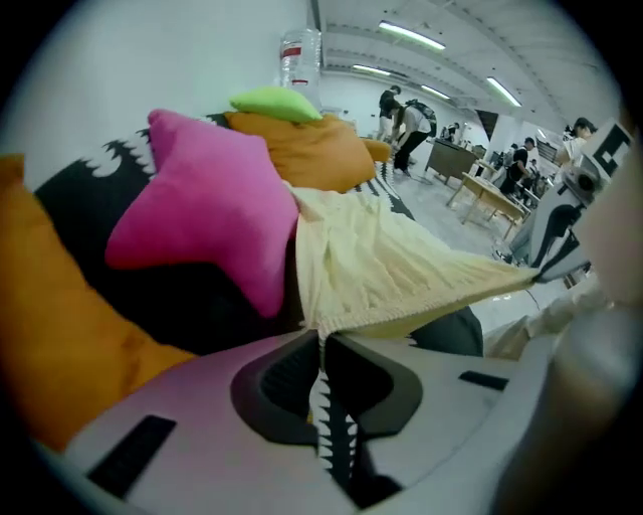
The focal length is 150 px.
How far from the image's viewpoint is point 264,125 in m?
0.33

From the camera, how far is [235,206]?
0.541 feet

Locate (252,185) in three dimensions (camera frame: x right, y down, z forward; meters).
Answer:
(-0.090, -0.093, 0.182)

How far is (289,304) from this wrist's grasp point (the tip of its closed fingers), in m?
0.16

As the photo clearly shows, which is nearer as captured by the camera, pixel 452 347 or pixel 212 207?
pixel 212 207

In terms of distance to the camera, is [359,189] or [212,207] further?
[359,189]

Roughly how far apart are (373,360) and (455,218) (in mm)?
2171

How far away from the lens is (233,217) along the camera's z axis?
16.6cm

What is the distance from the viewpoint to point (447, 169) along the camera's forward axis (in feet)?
7.43

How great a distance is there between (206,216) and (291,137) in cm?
35.2

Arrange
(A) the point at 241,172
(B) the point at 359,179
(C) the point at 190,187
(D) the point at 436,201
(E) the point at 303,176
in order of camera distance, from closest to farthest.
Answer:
(C) the point at 190,187 → (A) the point at 241,172 → (E) the point at 303,176 → (B) the point at 359,179 → (D) the point at 436,201

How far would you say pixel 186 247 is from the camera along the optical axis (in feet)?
0.46

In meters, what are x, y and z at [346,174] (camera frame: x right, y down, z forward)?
(0.080, -0.259, 0.448)

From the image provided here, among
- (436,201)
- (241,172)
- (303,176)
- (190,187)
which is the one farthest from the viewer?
(436,201)

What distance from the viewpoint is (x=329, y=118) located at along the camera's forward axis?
503mm

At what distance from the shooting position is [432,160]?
8.214ft

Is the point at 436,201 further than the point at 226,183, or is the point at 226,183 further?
the point at 436,201

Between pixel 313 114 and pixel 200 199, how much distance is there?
447 mm

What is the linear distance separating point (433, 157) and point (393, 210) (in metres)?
3.48

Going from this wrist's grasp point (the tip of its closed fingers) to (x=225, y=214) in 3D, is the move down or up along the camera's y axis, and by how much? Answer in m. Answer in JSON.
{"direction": "up", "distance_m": 0.102}

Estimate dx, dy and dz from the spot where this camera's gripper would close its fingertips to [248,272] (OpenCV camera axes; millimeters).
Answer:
(-111, -30, 96)

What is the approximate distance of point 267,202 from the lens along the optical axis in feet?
0.66

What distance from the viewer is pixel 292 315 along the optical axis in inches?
9.44

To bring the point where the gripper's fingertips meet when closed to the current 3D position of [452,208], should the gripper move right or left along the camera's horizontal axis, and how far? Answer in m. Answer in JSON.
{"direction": "right", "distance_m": 1.769}

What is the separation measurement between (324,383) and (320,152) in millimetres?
509

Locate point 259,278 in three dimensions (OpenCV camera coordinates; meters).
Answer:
(-0.091, 0.033, 0.216)

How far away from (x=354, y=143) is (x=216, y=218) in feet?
1.91
